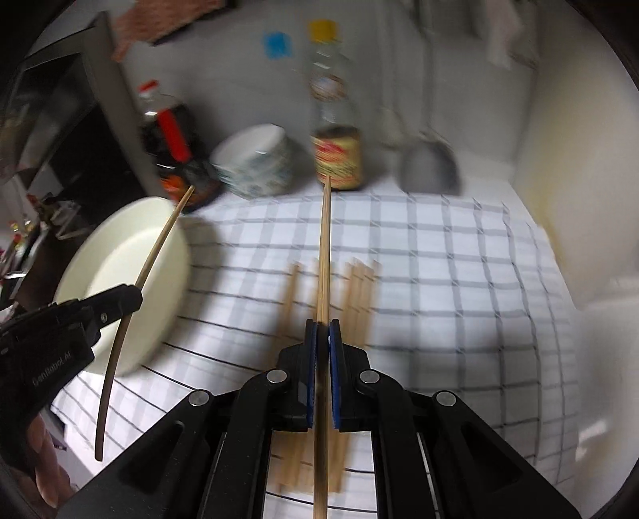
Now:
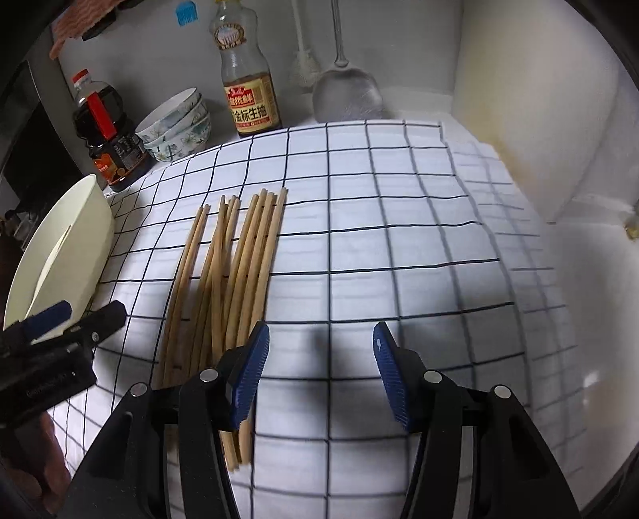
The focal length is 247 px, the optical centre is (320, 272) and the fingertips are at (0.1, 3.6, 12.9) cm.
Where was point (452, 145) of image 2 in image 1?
[513, 228]
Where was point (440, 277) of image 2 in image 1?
[492, 359]
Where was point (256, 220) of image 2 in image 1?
[351, 290]
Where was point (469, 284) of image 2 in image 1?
[510, 366]
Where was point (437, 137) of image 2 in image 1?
[501, 219]
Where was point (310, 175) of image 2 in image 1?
[395, 249]
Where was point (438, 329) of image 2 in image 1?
[485, 399]
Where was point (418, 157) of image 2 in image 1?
[485, 240]
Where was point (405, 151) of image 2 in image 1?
[475, 234]
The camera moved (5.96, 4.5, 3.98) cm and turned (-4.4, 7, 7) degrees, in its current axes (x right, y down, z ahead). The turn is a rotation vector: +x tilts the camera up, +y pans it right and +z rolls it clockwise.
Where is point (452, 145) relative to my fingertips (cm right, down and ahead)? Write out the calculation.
Same point in image 1: (513, 228)
Lens distortion: too large to triangulate
Estimated depth ≈ 23.5 cm
Right of the camera ≈ 15.7 cm
Down from the camera ≈ -15.1 cm
Offset = (right, down, depth) - fingertips = (15.7, -15.1, 23.5) - (0.1, 3.6, 12.9) = (15.6, -18.7, 10.6) cm
If I closed now, would that point be between the fingertips? no
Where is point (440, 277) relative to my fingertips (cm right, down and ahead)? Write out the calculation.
Same point in image 1: (492, 359)
Lens distortion: too large to triangulate
Estimated depth ≈ 16.7 cm
Right of the camera ≈ 8.9 cm
Down from the camera ≈ 0.4 cm
Offset = (right, down, depth) - fingertips = (8.9, 0.4, 16.7) - (0.1, 3.6, 12.9) = (8.8, -3.2, 3.8) cm
If I closed now, would that point be between the fingertips? no
